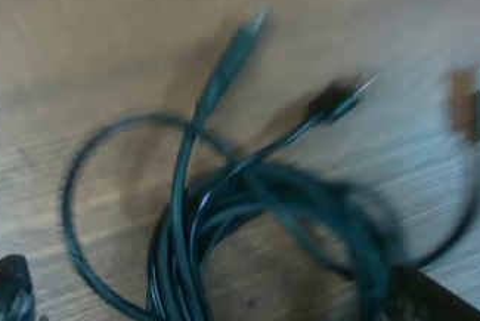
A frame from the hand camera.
whats the distance gripper tips -> the small plug @ (334, 104)
(1) 8.7 cm
(2) 5.7 cm
(3) 13.1 cm
Answer: 3
